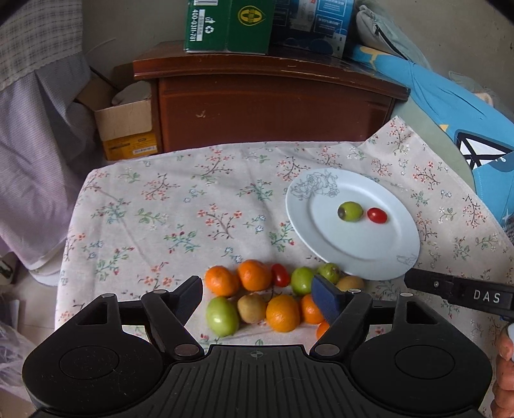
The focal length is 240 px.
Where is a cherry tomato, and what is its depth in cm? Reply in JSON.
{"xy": [281, 276], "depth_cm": 23.4}
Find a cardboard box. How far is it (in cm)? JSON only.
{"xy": [217, 25], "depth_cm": 23.1}
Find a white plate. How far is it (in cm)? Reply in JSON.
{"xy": [368, 250], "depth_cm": 28.0}
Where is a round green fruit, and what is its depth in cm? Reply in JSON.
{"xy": [222, 315], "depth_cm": 19.1}
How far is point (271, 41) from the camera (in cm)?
47.0
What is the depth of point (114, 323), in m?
0.068
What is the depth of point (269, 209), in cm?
31.5
